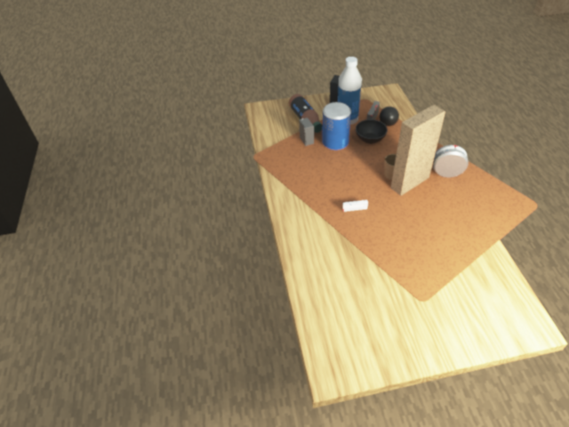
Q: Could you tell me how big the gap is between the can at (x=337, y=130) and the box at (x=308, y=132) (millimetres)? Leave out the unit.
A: 24
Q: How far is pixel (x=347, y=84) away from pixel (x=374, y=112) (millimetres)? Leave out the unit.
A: 128
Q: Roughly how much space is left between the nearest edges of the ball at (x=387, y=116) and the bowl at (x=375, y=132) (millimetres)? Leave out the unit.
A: 22
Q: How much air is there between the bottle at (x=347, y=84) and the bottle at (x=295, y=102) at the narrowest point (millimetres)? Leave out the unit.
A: 60
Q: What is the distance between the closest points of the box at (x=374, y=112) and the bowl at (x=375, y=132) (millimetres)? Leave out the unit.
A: 16
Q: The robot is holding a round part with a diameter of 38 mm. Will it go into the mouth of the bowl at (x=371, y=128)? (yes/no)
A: yes
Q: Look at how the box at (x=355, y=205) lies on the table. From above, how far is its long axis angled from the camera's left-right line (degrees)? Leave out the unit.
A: 6
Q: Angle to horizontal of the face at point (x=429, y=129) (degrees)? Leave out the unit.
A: 90
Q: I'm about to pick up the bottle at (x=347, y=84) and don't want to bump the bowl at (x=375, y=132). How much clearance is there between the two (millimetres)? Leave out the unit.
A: 43
